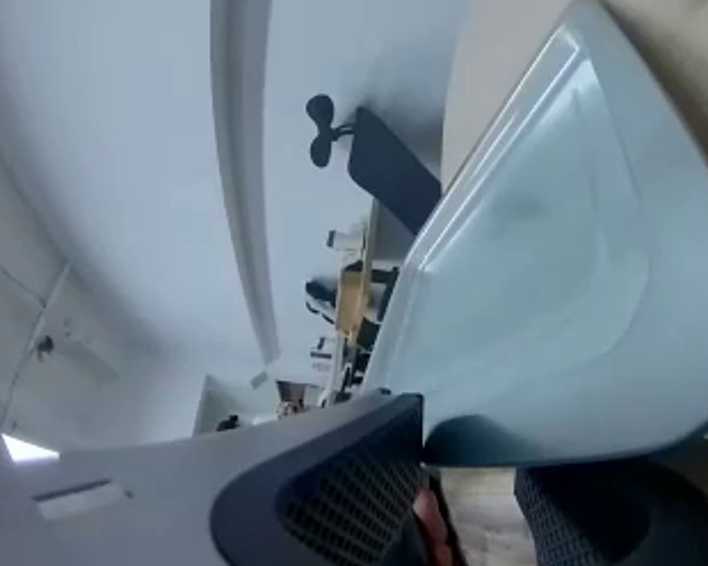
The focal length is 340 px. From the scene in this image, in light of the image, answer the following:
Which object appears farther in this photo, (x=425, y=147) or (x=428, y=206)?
(x=425, y=147)

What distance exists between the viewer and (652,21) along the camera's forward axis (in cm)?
7.9

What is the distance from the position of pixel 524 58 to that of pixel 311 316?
9.717ft

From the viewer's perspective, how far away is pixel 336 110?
1374 mm

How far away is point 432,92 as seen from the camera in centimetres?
121.9

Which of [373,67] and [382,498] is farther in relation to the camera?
[373,67]

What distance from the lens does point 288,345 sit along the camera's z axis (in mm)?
3802

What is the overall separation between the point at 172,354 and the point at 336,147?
3460 millimetres

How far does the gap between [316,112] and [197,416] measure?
144.44 inches

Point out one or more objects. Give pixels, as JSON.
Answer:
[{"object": "tray", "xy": [581, 254]}]

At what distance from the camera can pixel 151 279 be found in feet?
8.70

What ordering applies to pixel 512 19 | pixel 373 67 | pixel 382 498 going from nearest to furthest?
pixel 382 498 → pixel 512 19 → pixel 373 67

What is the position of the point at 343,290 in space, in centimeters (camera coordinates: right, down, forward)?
(-4.9, 3.7, 165.9)

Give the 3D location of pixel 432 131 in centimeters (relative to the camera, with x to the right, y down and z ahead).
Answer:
(31.3, -65.3, 137.4)

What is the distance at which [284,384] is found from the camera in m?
4.52

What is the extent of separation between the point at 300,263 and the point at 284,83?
1.29 metres

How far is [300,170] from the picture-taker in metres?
1.70

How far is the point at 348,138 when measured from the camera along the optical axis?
148.2 centimetres
